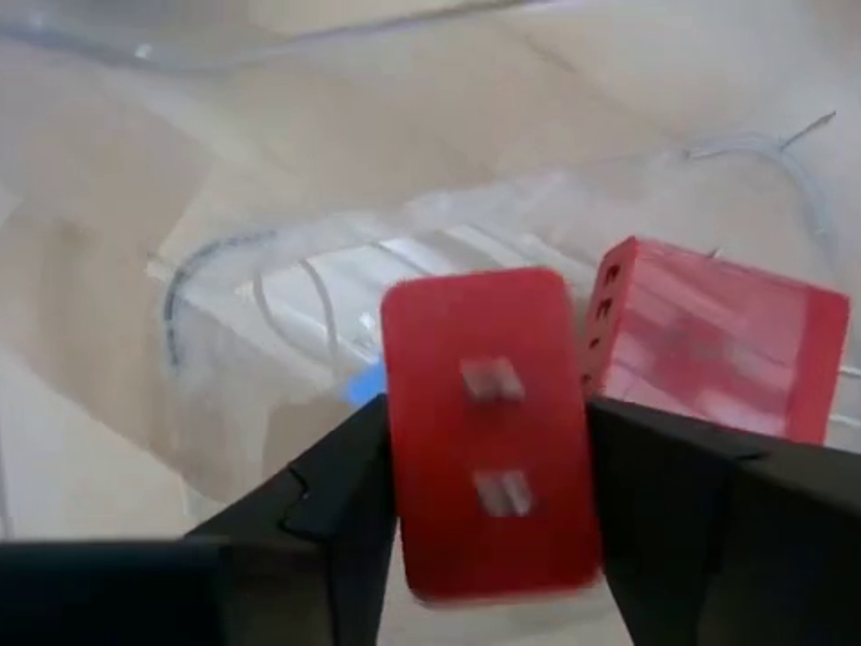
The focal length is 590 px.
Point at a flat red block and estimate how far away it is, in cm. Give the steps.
Pixel: (488, 431)
Endpoints: (471, 272), (506, 597)
Span in the image = √((506 - 471)² + (597 - 272)²) = 327 px
True span ≈ 4.5 cm
Depth = focal length · true span / span in the image = 590 · 4.5 / 327 = 8.1 cm
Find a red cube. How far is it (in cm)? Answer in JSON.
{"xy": [721, 341], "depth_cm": 13.3}
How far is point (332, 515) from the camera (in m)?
0.062
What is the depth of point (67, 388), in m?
0.189
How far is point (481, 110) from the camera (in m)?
0.204
